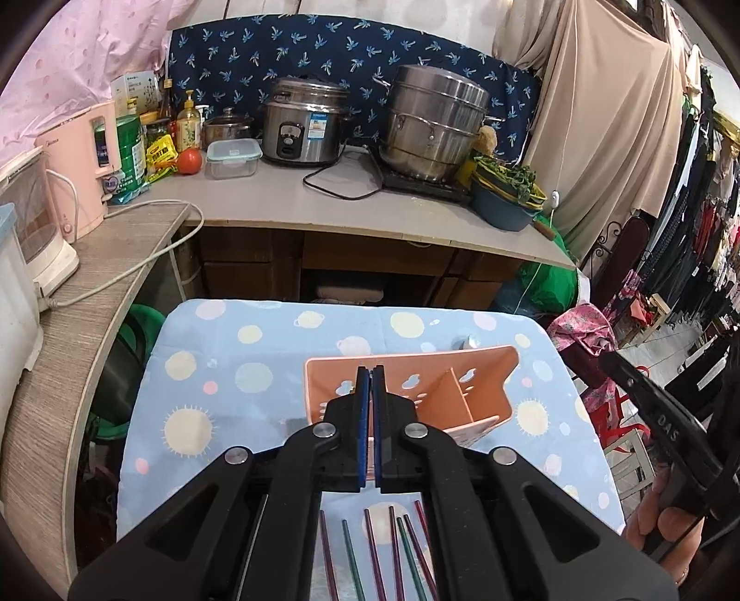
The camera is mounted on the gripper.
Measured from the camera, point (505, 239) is 70.2 cm away.
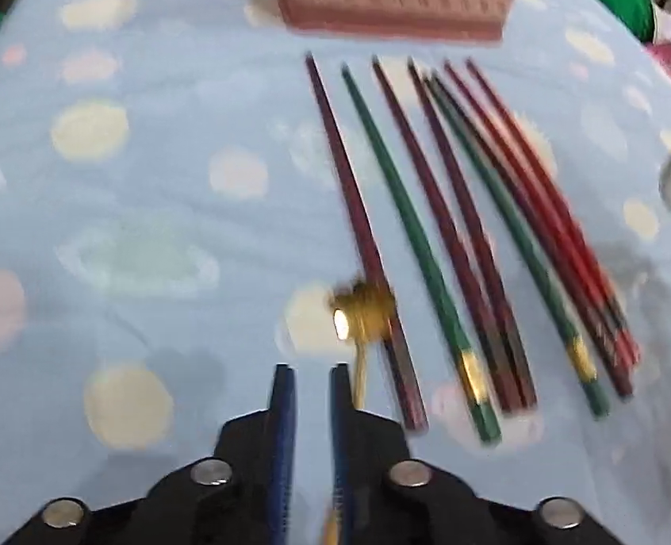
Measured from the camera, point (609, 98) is 35.5 cm away.
